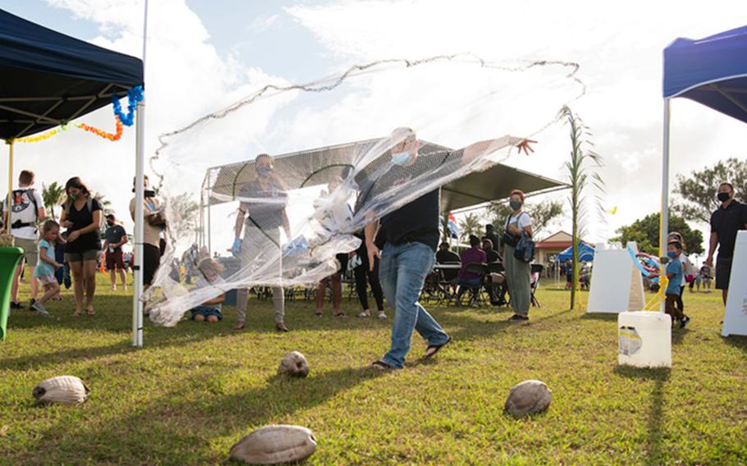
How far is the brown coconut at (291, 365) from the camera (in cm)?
419.5
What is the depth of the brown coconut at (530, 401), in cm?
333.6
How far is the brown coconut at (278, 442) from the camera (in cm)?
252.7
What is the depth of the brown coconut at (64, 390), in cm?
337.3
